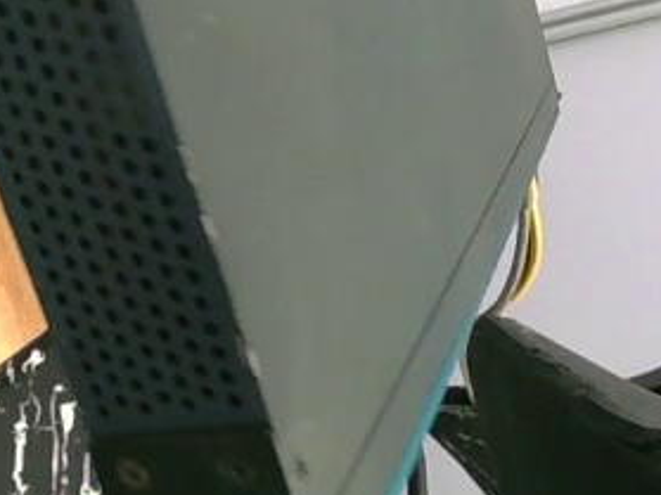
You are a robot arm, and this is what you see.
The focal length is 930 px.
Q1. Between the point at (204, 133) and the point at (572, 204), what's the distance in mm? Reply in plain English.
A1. About 897 millimetres apart.

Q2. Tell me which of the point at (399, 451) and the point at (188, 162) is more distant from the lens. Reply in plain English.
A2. Farther: the point at (399, 451)

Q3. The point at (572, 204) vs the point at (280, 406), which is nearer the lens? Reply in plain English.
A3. The point at (280, 406), I think.

